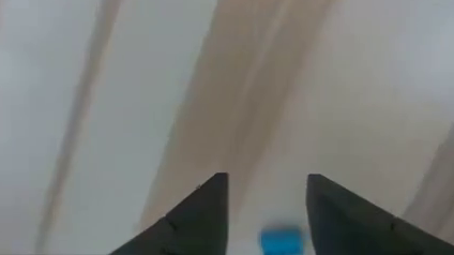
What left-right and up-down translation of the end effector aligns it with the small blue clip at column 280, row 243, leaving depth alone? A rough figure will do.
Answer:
Translate 1 centimetre to the right and 3 centimetres down.
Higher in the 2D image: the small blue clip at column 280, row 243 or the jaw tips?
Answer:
In the 2D image, the jaw tips appear higher than the small blue clip at column 280, row 243.
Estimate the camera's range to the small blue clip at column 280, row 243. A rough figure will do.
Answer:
The small blue clip at column 280, row 243 sits about 13 centimetres away.
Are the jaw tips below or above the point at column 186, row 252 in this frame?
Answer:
In the frame, the jaw tips are above the point at column 186, row 252.
